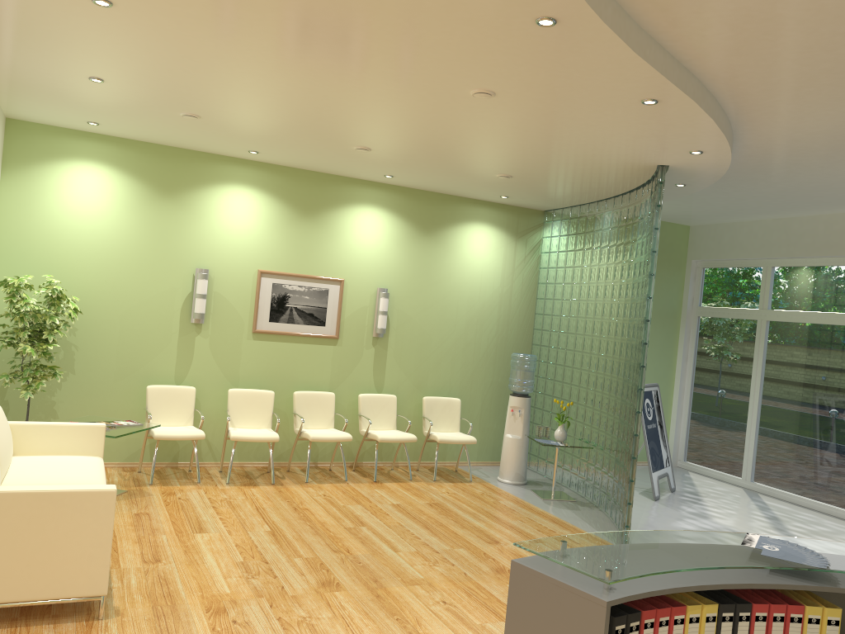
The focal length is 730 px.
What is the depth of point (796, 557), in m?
2.664
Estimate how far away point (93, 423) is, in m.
6.345
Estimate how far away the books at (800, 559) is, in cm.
271.9
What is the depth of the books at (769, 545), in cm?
281.0
